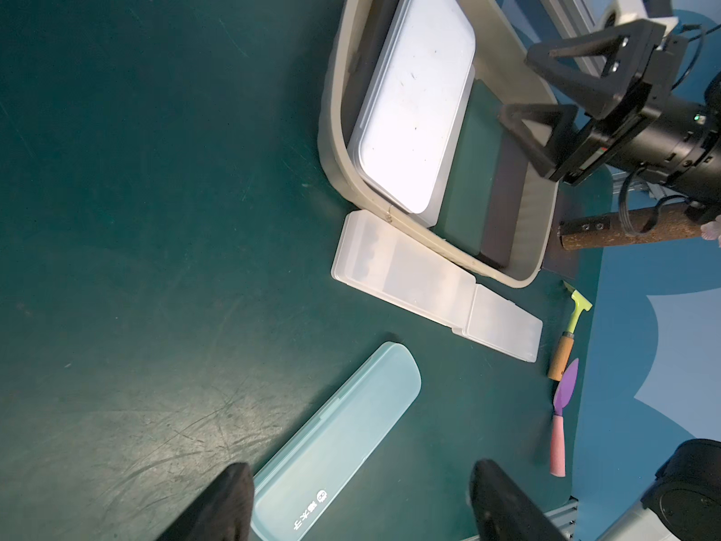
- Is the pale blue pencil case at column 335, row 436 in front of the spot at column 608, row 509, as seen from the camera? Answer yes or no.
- yes
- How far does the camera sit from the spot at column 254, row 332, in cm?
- about 25.7 cm
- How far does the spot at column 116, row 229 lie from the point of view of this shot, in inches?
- about 8.1 in
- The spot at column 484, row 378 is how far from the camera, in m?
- about 0.445 m
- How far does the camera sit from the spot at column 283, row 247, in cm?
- about 26.8 cm
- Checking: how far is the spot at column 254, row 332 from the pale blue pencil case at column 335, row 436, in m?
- about 0.128 m
